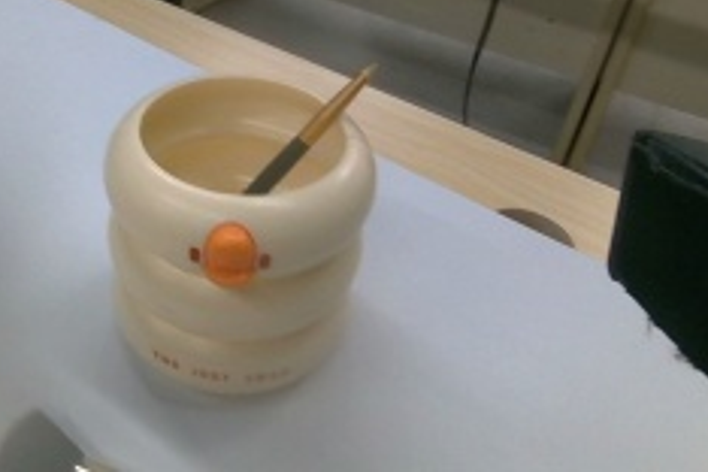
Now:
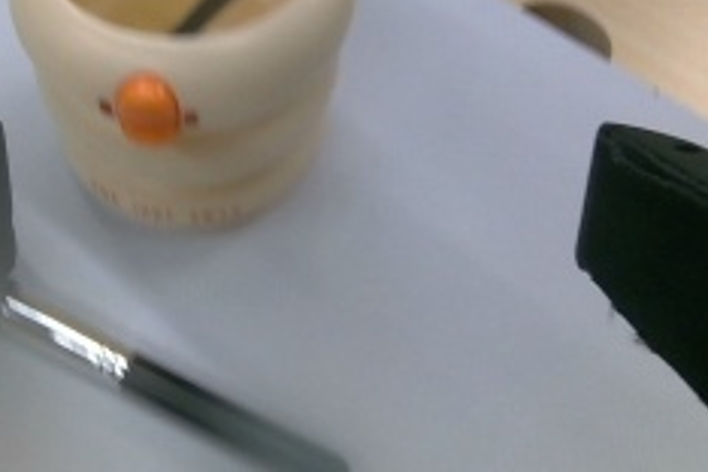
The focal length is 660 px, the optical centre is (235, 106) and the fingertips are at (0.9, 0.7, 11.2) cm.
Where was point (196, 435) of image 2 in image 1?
out of view
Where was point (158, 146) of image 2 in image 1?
[233, 290]
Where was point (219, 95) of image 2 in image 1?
[286, 241]
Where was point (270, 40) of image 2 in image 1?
[320, 203]
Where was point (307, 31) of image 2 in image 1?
[344, 200]
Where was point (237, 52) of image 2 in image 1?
[296, 210]
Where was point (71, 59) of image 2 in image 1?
[165, 216]
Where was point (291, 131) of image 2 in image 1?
[330, 295]
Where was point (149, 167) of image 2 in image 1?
[215, 322]
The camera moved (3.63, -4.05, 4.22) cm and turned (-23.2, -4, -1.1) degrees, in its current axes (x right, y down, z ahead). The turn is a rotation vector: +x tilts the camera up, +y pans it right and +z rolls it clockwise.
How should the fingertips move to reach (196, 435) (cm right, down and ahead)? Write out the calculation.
Same point in image 1: out of view, so can't triangulate
Depth ~ 20.6 cm
Right of the camera = (x - centre x) * depth / focal length = (196 - 235) * 20.6 / 660 = -1.2 cm
Down from the camera = (y - centre y) * depth / focal length = (435 - 106) * 20.6 / 660 = 10.3 cm
From the fingertips = (right, down, depth) - fingertips = (-1.2, 10.3, 20.6) - (0.9, 0.7, 11.2) = (-2.1, 9.6, 9.4) cm
Would closing now pinch that exact spot? no
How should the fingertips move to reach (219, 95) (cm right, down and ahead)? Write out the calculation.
Same point in image 1: (286, 241)
Lens distortion: small
Without the rotation = (286, 241) rotated by (23.2, 4, 1.1) degrees = (333, -29)
Disparity in y = -29 - 95 = -124 px
Pixels from centre = -29 - 106 = -135 px
Depth = (focal length * move down - pixels from centre * move ahead) / disparity = (660 * (-4.05) - (-135) * 4.22) / (-124) = (-2673 - (-569.7)) / (-124) = -2103.3 / (-124) = 17.0 cm
Right of the camera = (x - centre x) * depth / focal length = (219 - 235) * 17.0 / 660 = -0.4 cm
Down from the camera = (y - centre y) * depth / focal length = (95 - 106) * 17.0 / 660 = -0.3 cm
From the fingertips = (right, down, depth) - fingertips = (-0.4, -0.3, 17.0) - (0.9, 0.7, 11.2) = (-1.3, -1.0, 5.8) cm
Would closing now pinch that exact spot? no
